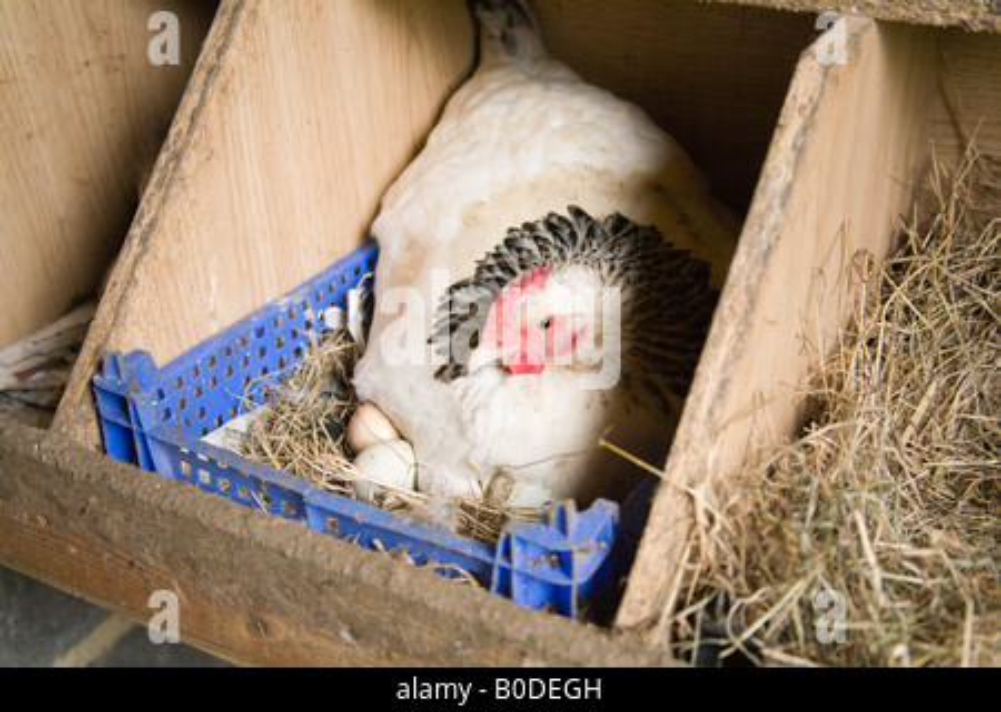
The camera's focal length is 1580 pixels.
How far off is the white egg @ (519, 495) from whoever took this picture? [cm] approximately 104.0 centimetres
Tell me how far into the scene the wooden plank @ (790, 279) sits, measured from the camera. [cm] approximately 92.6 centimetres
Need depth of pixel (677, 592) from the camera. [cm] approximately 88.0 centimetres
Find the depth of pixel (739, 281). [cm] approximately 87.2 centimetres
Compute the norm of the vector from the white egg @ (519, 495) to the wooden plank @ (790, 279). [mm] approximately 237 millimetres
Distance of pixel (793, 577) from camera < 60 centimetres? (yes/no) no
